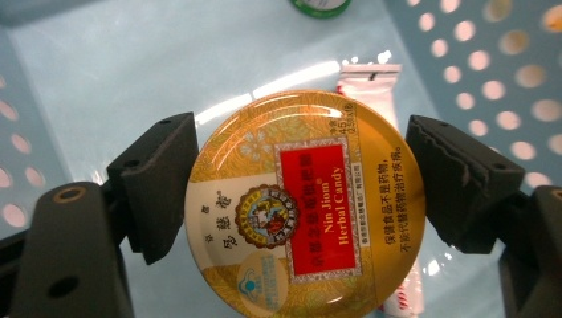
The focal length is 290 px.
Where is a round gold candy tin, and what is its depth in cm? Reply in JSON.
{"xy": [301, 204], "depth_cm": 7.2}
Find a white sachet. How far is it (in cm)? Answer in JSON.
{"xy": [369, 82], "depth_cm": 14.6}
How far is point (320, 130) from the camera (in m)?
0.073
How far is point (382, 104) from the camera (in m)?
0.145
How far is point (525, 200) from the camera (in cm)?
6.1
